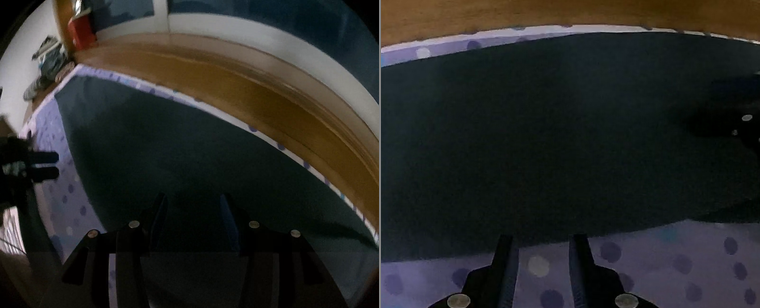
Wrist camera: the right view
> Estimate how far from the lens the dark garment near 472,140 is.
Looks like 0.177 meters.
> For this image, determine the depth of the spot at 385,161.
Its depth is about 0.160 meters.
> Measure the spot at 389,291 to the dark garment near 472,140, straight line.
Approximately 0.101 meters.
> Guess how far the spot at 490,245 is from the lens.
Estimated at 0.152 meters.
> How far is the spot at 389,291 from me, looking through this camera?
It's roughly 0.127 meters from the lens.
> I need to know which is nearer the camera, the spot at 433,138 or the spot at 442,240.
The spot at 442,240 sits closer.
